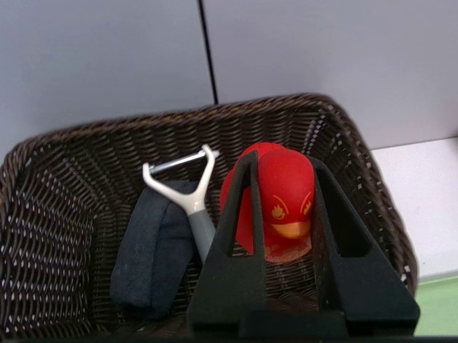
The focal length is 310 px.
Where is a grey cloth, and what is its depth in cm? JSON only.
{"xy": [157, 244], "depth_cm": 25.4}
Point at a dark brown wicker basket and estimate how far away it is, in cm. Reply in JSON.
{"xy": [68, 188], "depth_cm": 29.0}
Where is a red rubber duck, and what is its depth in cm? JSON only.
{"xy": [286, 181], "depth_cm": 9.7}
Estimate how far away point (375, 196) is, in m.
0.23
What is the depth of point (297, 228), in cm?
9.9
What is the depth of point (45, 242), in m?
0.26
